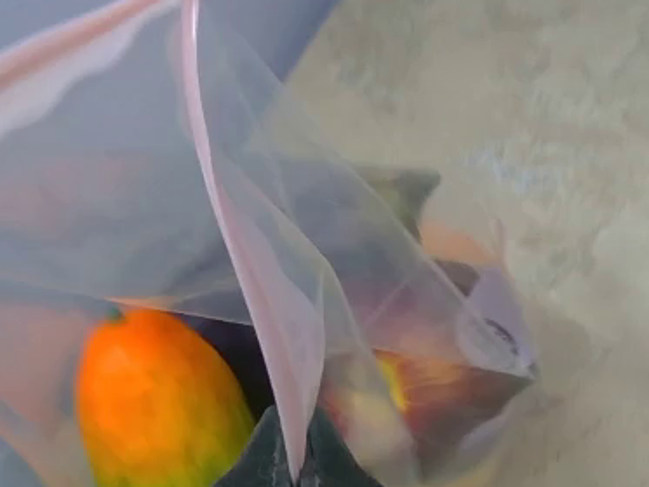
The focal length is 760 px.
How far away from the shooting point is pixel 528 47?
501mm

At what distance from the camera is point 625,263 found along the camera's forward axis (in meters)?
0.406

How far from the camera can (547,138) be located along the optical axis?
464 mm

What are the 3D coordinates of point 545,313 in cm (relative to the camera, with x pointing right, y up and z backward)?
(12.1, -3.9, -41.8)

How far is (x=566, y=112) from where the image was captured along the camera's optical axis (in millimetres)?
464

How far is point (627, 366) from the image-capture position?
1.258 ft

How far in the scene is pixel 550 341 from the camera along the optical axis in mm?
410

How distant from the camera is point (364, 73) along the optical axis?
22.59 inches

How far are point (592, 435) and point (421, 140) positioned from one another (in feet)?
0.746

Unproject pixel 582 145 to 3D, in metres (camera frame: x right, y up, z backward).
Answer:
(0.150, 0.057, -0.450)

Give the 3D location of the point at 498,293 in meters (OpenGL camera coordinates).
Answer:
(0.099, -0.029, -0.434)

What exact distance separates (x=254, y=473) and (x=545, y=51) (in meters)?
0.444

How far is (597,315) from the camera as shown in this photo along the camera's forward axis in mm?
403

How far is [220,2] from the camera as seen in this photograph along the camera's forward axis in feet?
1.935

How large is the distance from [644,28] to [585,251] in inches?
5.66
